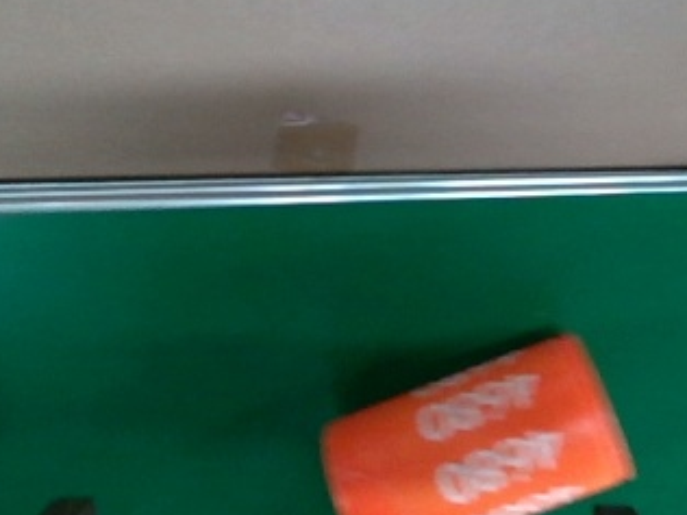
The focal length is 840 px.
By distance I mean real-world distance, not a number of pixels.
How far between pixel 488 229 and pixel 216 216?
81mm

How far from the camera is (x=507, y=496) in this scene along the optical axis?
0.764ft

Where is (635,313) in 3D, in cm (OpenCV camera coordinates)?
(9.1, 1.8, 25.8)

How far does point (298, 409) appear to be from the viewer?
0.887 feet

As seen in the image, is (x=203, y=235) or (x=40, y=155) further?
(x=40, y=155)

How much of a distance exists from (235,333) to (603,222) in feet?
0.383

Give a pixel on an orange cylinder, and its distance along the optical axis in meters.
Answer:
(477, 448), 0.233 meters

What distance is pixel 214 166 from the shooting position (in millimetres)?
318

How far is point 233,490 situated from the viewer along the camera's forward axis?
28.0 cm

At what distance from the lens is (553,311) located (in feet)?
0.846

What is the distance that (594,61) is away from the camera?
30.1cm

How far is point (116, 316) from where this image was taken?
26.2 cm

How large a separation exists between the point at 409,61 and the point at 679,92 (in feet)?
0.334

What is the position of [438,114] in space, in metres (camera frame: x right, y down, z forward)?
(0.035, -0.053, 0.309)

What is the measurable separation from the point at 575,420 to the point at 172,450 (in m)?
0.128

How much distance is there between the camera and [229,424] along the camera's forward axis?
0.272 meters
